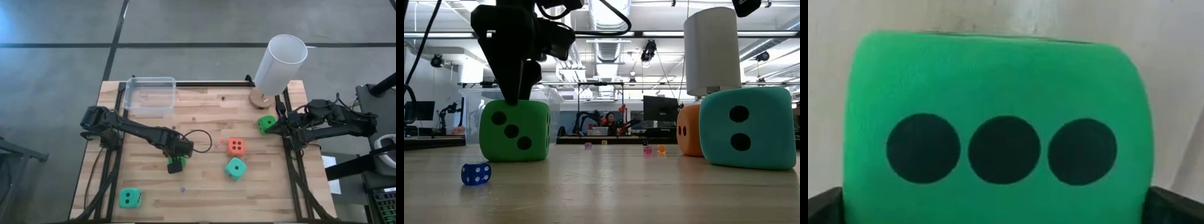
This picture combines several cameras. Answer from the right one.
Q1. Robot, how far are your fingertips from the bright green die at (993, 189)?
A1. Around 1.7 cm

